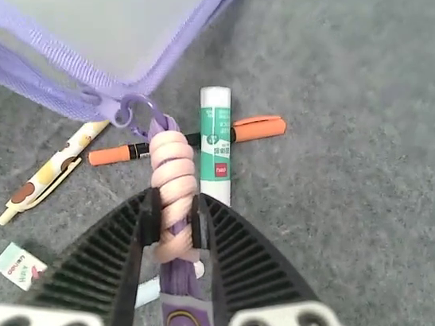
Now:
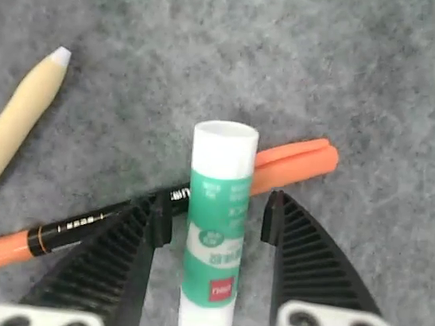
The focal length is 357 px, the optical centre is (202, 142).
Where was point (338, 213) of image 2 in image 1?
[287, 158]
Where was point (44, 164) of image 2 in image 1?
[137, 115]
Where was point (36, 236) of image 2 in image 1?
[133, 147]
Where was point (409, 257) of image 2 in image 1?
[327, 186]
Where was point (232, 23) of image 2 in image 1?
[231, 62]
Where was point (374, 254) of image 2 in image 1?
[308, 183]
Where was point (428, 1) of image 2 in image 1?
[323, 63]
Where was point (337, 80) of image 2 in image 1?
[282, 93]
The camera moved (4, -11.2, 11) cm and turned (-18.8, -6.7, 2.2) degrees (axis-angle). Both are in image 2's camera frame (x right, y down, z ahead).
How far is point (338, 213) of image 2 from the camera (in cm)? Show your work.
Match in image 1: (287, 158)
Lens distortion: small
Corrected for the turn = (287, 158) rotated by (18.8, 6.7, -2.2) degrees = (336, 32)
Disparity in y = 32 − 213 = -181 px
Pixels from centre = 32 − 142 = -110 px
Depth = (focal length × move down − pixels from centre × move ahead) ÷ disparity = (357 × (-11.2) − (-110) × 11) ÷ (-181) = (-3998.4 − (-1210)) ÷ (-181) = -2788.4 ÷ (-181) = 15.4 cm
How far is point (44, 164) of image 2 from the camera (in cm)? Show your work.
Match in image 1: (137, 115)
Lens distortion: small
Corrected for the turn = (137, 115) rotated by (18.8, 6.7, -2.2) degrees = (173, -7)
Disparity in y = -7 − 164 = -171 px
Pixels from centre = -7 − 142 = -149 px
Depth = (focal length × move down − pixels from centre × move ahead) ÷ disparity = (357 × (-11.2) − (-149) × 11) ÷ (-171) = (-3998.4 − (-1639)) ÷ (-171) = -2359.4 ÷ (-171) = 13.8 cm
